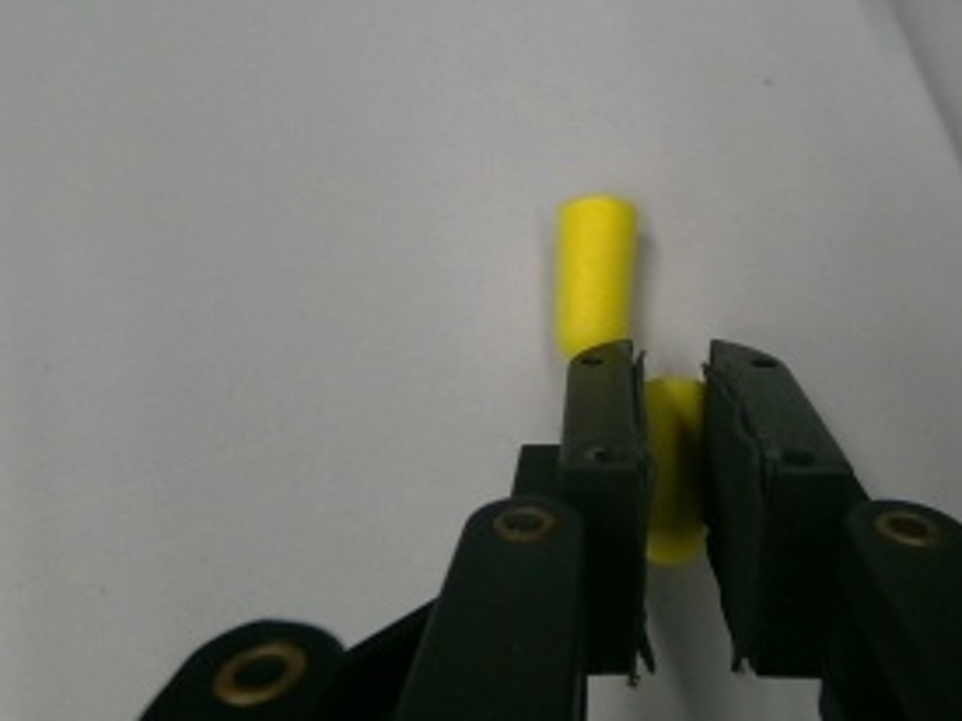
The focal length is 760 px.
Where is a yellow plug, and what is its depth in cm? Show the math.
Pixel: (676, 453)
Edge pixels: (672, 376), (677, 565)
Size in the image = sqrt((677 - 672)**2 + (565 - 376)**2) = 189 px
Real size ~ 2.2 cm
Depth = focal length * real size / size in the image = 760 * 2.2 / 189 = 8.8 cm
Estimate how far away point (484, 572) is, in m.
0.061
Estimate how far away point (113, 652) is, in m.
0.110
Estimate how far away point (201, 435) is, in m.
0.118
